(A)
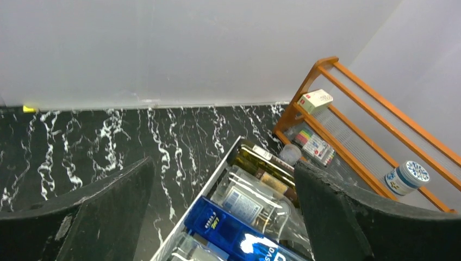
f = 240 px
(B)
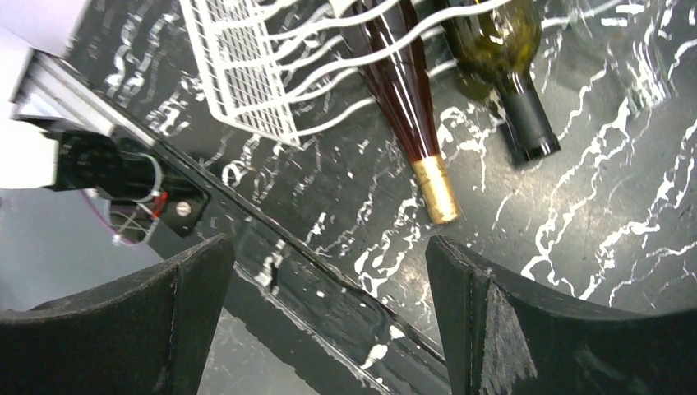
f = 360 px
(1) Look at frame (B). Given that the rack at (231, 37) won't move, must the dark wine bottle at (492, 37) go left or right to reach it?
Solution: left
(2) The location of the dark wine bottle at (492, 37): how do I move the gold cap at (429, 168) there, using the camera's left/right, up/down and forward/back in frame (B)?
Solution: right: 4.5 cm; up: 10.6 cm; back: 3.5 cm
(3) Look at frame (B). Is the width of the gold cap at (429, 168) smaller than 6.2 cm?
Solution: yep
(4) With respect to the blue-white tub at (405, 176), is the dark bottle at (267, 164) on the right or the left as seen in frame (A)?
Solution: left
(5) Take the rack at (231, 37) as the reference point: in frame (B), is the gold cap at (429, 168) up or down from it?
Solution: down
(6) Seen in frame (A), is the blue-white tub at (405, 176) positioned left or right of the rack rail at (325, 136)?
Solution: right
